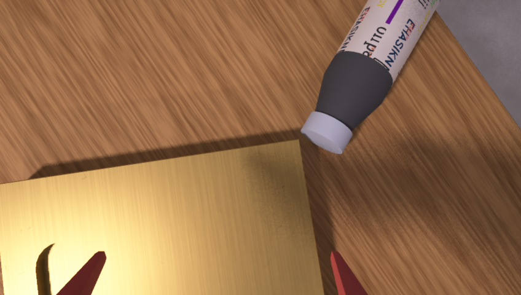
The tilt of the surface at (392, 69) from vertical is 52°.
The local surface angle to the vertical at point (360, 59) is 67°.
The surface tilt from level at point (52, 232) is 0°.
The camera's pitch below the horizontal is 83°.
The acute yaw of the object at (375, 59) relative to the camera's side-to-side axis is 59°.
